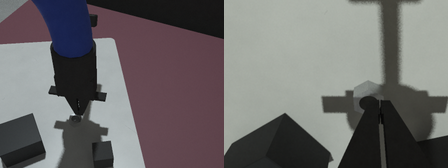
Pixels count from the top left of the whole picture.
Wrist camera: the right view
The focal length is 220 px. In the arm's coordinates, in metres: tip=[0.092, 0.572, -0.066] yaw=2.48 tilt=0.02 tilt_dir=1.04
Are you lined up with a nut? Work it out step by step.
Nut: pixel (365, 91)
Going straight down, the gripper lands at: (378, 96)
Offset right in the image: about -0.011 m
Offset up in the image: about 0.006 m
Image right, in the arm's axes = (cos(yaw), sin(yaw)) = (cos(2.48), sin(2.48)) = (-0.789, 0.614)
Image up, in the arm's axes = (-sin(yaw), cos(yaw)) = (-0.614, -0.789)
Move = offset right * image right + offset up * image up = -0.011 * (-0.789, 0.614) + 0.006 * (-0.614, -0.789) = (0.005, -0.011) m
Target = tip + move = (0.092, 0.572) + (0.005, -0.011) = (0.097, 0.561) m
Length of the move = sqrt(0.005^2 + (-0.011)^2) = 0.012 m
Lined up (within 0.02 m)? 0.012 < 0.02, so yes
